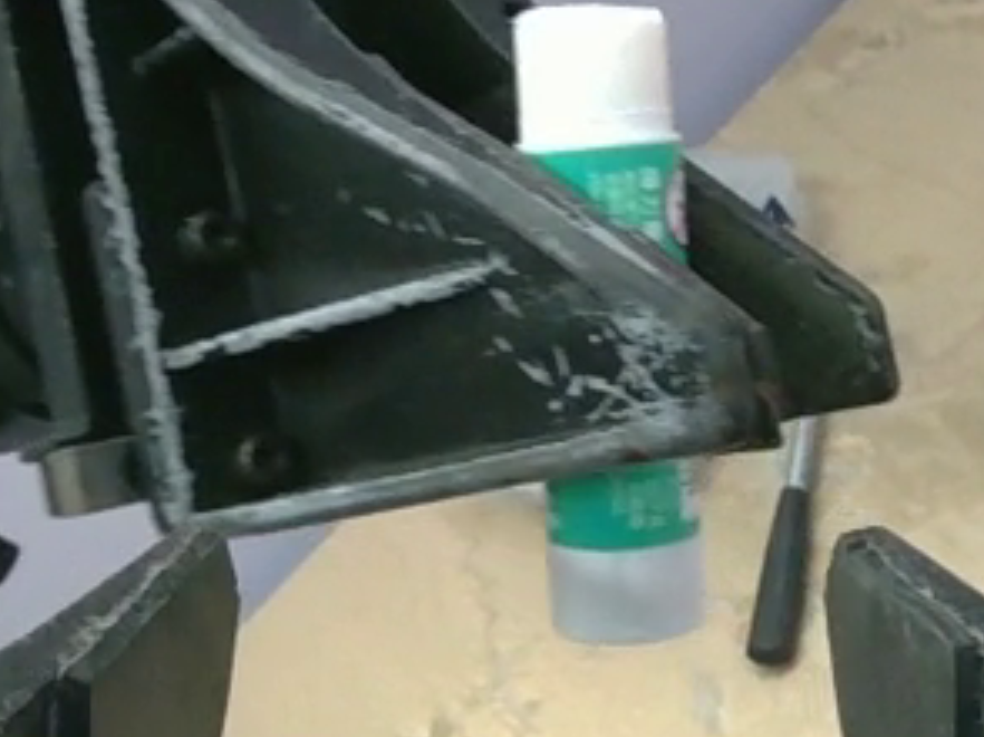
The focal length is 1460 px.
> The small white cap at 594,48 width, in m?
0.018 m, roughly.
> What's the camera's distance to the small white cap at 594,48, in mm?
165 mm from the camera.
